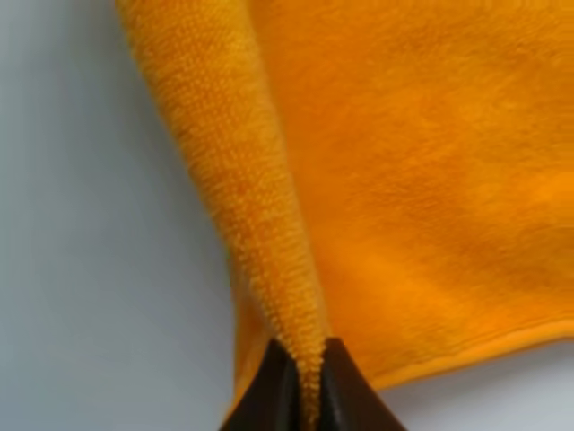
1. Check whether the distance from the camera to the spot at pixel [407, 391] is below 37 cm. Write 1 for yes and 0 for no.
1
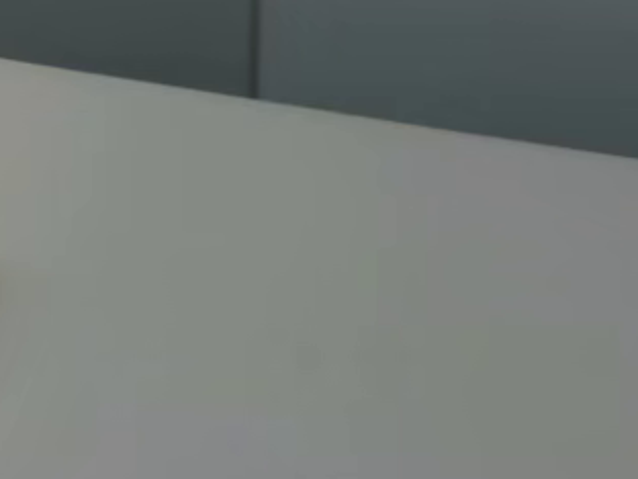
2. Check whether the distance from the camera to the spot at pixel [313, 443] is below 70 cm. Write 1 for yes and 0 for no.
1
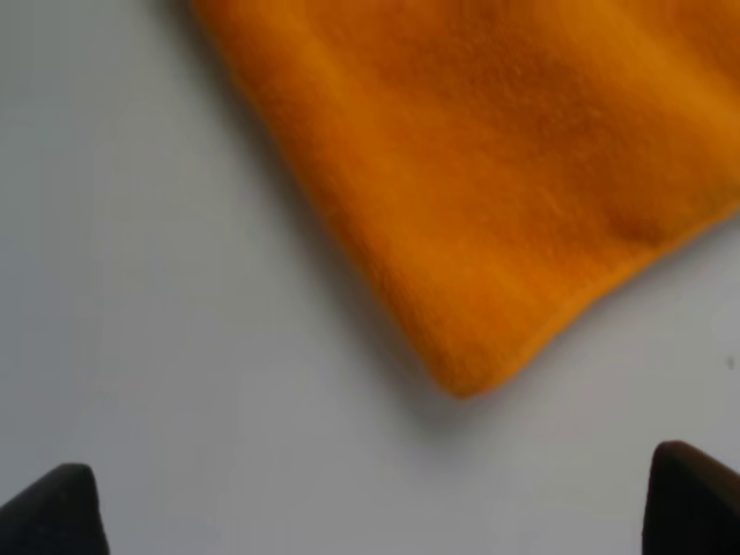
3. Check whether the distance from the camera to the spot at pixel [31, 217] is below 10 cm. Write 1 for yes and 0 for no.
0
